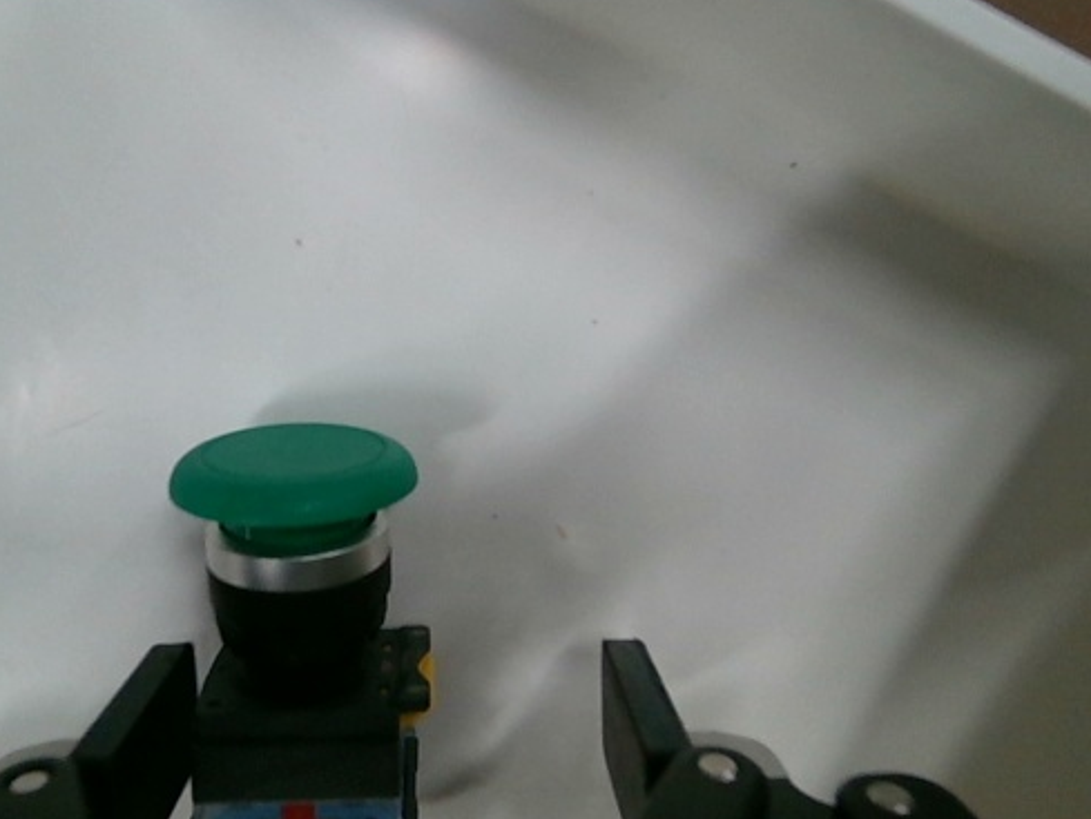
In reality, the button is 41mm wide.
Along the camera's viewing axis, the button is 141mm out.
